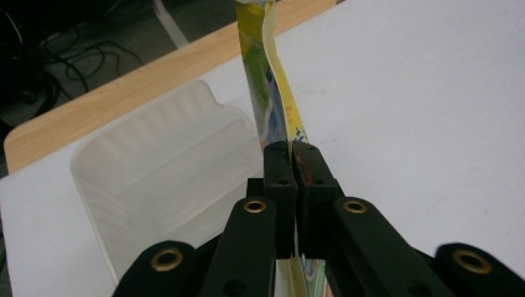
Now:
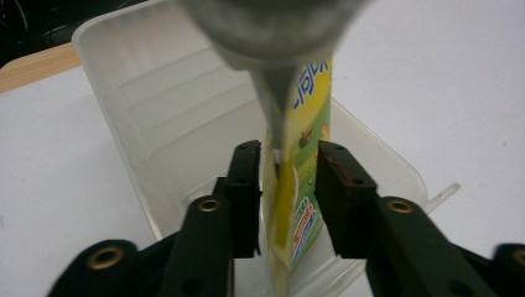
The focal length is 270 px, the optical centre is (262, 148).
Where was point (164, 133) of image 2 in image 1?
[164, 218]
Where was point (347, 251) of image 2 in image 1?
on the gripper
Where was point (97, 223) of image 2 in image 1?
out of view
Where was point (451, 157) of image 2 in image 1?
[434, 230]
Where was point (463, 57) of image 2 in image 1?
[451, 109]
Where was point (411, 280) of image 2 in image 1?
on the gripper
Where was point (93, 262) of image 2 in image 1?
on the gripper
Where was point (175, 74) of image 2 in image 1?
[169, 159]
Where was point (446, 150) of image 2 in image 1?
[429, 221]
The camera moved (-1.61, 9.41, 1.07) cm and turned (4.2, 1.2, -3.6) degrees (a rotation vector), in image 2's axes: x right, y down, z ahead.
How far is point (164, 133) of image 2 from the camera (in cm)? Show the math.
In image 1: (164, 218)
Lens distortion: small
Without the rotation = (164, 218) rotated by (-4.2, -1.2, 3.6) degrees = (150, 233)
Parallax in y = 233 - 133 = 100 px
Pixels from centre = 233 - 148 = 85 px
Depth = (focal length · move down - pixels from centre · move ahead) / parallax = (270 · 9.41 - 85 · 1.07) / 100 = (2540.7 - 90.95) / 100 = 2449.75 / 100 = 24.5 cm
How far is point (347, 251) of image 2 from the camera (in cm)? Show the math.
In image 1: it moves with the camera, so can't triangulate
Depth ≈ 7.9 cm
